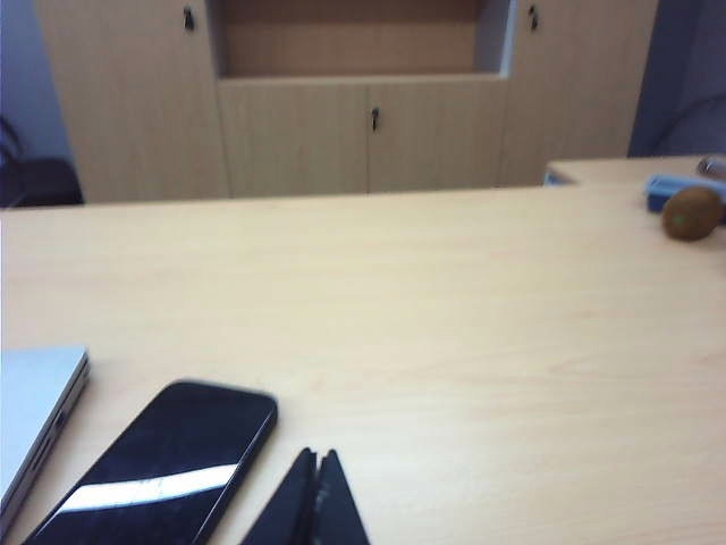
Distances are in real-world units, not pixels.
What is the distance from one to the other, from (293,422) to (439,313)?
17.2 cm

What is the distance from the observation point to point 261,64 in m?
2.131

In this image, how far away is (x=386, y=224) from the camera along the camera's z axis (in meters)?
0.636

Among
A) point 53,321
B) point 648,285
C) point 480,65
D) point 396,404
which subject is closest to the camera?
point 396,404

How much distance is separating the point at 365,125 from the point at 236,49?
681mm

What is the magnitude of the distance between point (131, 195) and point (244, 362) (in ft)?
5.591

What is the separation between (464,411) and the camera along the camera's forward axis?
33.6 centimetres

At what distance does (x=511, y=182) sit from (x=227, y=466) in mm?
1919

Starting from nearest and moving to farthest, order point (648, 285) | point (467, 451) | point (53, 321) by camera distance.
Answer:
point (467, 451) → point (53, 321) → point (648, 285)

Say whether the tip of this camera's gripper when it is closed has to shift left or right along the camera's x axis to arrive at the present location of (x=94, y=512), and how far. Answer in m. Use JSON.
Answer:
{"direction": "left", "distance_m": 0.127}

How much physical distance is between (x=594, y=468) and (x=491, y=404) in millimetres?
71

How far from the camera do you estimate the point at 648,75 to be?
2.486m

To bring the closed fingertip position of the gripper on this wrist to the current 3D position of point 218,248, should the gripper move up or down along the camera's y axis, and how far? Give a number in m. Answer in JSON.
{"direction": "up", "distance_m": 0.062}

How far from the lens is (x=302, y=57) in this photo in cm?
214.1

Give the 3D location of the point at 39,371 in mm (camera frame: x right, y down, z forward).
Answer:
(-217, 66, 341)

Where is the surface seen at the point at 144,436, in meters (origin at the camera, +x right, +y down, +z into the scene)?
(-0.131, 0.096, 0.301)

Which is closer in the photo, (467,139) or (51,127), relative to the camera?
(467,139)

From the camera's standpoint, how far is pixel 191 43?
5.485 feet

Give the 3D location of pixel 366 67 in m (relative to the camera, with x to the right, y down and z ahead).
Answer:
(-0.011, -0.860, 2.191)

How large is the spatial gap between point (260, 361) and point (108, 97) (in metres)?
1.667

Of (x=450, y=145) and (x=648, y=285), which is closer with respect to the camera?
(x=648, y=285)

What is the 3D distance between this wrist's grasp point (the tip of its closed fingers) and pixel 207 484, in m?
0.206

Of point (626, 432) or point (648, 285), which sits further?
point (648, 285)

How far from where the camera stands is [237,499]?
0.276 metres

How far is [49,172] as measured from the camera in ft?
6.555

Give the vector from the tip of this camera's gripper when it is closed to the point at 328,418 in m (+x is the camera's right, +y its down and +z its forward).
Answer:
(-0.017, 0.057, 0.234)

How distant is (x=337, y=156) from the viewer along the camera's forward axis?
1.898m
